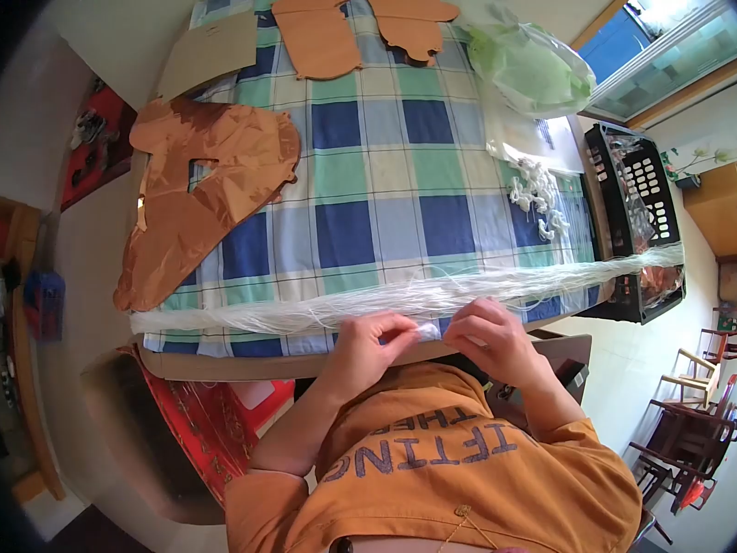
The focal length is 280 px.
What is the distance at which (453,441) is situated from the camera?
25.1 centimetres

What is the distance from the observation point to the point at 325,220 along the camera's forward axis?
1.264ft

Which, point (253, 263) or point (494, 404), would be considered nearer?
point (253, 263)

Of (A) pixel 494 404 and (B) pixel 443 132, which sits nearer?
(B) pixel 443 132

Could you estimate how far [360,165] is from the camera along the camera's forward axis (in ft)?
1.278

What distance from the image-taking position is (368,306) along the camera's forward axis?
0.370 meters

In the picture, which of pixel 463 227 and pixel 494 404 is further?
pixel 494 404

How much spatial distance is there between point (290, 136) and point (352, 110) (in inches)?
4.27

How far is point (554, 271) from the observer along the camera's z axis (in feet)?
1.292

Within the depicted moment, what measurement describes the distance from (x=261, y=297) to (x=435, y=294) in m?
0.241

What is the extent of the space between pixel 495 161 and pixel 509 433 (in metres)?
0.405

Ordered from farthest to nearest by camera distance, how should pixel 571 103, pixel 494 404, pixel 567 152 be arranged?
1. pixel 494 404
2. pixel 567 152
3. pixel 571 103

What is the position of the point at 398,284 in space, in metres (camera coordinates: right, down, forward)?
(0.040, 0.011, 0.382)

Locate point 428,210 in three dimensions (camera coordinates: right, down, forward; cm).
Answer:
(8.6, -9.5, 39.4)

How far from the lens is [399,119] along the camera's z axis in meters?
0.401

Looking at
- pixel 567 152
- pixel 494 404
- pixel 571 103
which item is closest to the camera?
pixel 571 103

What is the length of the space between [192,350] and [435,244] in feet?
1.303

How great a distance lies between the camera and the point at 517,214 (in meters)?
0.405

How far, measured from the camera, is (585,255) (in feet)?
1.358

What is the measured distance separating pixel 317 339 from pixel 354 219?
172 millimetres

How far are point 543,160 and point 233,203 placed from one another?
522mm

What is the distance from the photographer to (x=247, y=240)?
0.373m

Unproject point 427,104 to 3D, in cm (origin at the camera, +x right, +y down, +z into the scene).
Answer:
(9.3, -28.8, 40.3)
